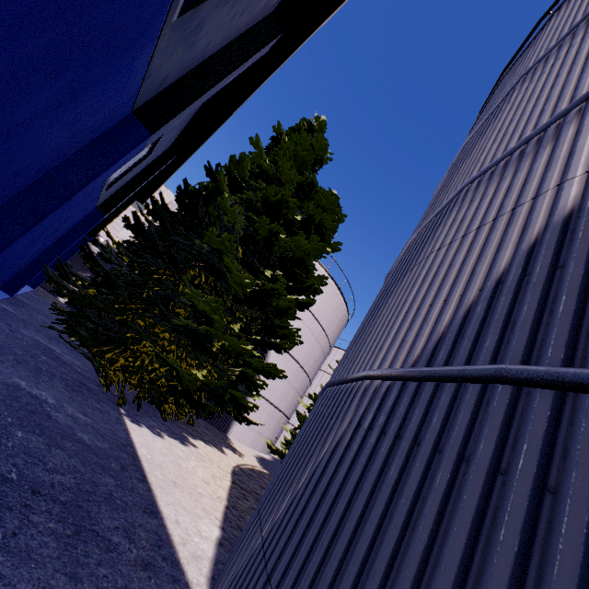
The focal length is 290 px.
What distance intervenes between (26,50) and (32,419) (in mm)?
4691

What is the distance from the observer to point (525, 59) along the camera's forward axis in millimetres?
6309

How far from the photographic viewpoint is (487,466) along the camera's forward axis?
4.60 feet

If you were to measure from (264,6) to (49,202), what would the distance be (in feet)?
20.9

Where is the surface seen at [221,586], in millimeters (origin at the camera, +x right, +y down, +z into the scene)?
(-785, 3135, 3160)

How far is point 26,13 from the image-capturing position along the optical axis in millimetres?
2133

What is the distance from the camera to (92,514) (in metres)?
3.35

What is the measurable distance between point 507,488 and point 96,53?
5059mm

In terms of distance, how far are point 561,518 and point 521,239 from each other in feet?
6.21

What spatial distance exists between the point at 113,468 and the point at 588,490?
567 cm

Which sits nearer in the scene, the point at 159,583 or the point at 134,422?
the point at 159,583

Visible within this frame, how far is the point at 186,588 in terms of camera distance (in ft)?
10.6

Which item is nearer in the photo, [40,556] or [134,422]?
[40,556]

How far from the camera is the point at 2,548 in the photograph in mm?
2314

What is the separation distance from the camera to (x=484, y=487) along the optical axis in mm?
1354

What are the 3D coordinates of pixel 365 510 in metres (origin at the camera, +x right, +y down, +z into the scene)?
(0.45, 1.36, 1.86)

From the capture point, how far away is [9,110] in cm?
293

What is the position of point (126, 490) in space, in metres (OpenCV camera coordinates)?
(-2.46, 2.86, 4.31)

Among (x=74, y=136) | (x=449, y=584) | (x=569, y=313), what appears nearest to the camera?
(x=449, y=584)

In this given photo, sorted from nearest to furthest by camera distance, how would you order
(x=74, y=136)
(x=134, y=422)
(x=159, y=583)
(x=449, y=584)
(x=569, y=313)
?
(x=449, y=584) < (x=569, y=313) < (x=159, y=583) < (x=74, y=136) < (x=134, y=422)

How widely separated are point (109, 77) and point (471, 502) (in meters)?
5.70

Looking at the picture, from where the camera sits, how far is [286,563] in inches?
85.9
